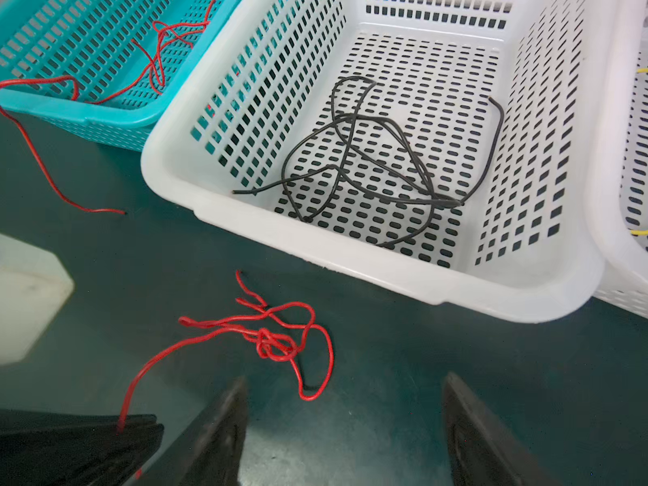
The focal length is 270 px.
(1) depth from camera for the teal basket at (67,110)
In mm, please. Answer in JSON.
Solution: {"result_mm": 214}
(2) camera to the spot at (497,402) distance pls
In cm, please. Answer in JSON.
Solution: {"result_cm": 18.7}
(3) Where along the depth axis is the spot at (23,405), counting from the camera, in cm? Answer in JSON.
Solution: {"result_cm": 25.5}
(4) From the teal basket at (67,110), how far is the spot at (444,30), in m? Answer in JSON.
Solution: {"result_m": 0.373}
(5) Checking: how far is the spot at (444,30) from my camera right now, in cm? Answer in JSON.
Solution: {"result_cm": 30.6}
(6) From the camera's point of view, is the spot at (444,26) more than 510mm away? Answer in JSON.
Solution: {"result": false}
